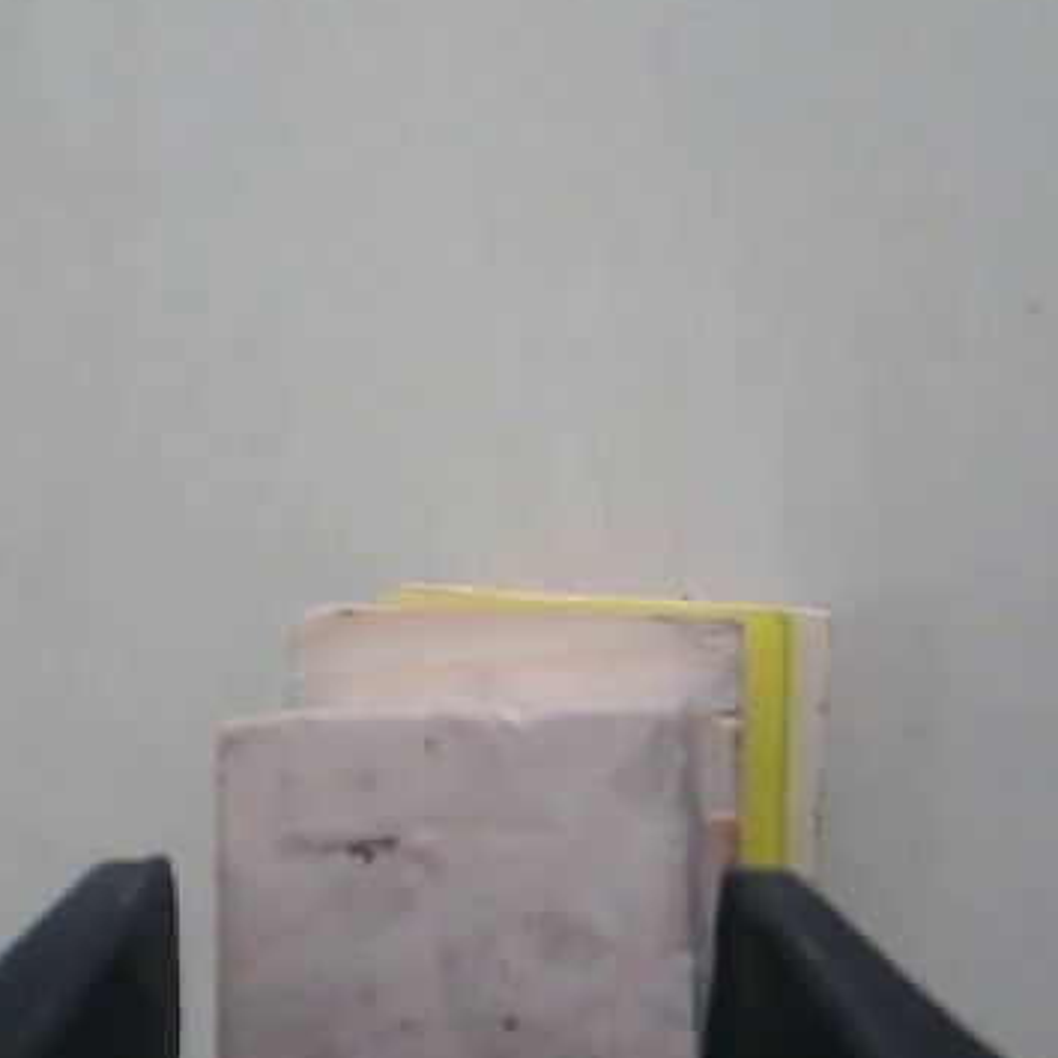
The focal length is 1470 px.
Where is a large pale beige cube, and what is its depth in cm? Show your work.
Position in the image: (458, 886)
Edges: (222, 954), (691, 954)
Apparent size = 691 - 222 = 469 px
Physical size: about 3.7 cm
Distance from the camera = focal length * physical size / apparent size = 1470 * 3.7 / 469 = 11.6 cm
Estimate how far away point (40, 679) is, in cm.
37.0
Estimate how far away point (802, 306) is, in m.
0.342
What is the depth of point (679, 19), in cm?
35.2
